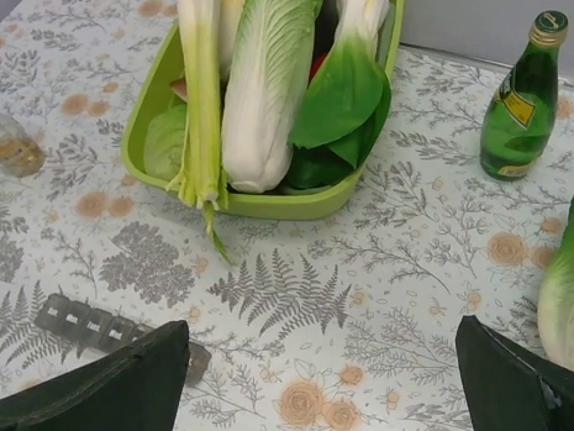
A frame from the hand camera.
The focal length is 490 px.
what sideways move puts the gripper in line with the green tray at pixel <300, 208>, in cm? 2.7 cm to the left or so.
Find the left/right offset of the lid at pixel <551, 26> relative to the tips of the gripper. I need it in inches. 7.0 in to the right, roughly.
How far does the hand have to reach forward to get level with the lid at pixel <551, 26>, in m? Estimated 0.313 m.
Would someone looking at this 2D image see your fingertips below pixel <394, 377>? No.
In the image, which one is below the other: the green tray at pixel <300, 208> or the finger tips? The finger tips appear below the green tray at pixel <300, 208> in the image.
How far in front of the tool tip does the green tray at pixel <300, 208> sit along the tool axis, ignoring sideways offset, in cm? 28.1 cm ahead.
